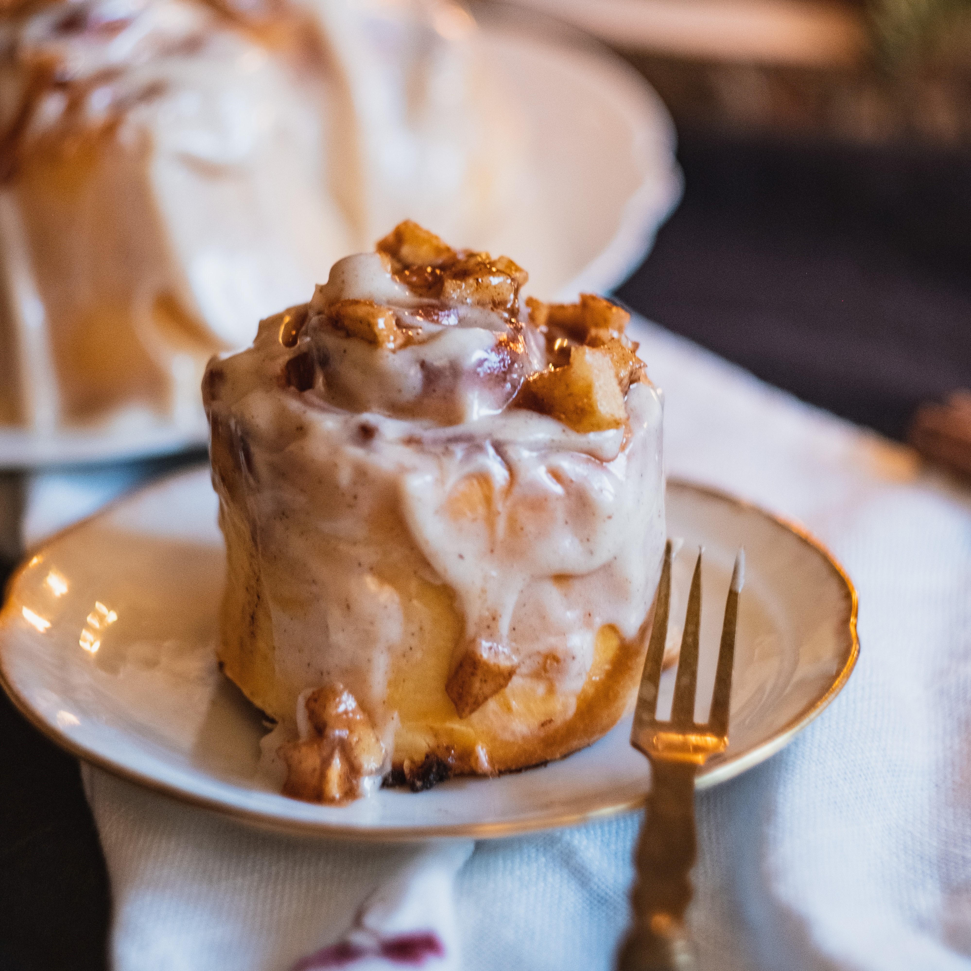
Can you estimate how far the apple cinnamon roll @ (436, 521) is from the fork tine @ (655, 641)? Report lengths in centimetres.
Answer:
4.2
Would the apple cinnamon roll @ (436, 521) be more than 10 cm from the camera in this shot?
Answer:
Yep
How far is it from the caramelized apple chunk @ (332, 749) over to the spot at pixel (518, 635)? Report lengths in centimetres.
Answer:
3.2
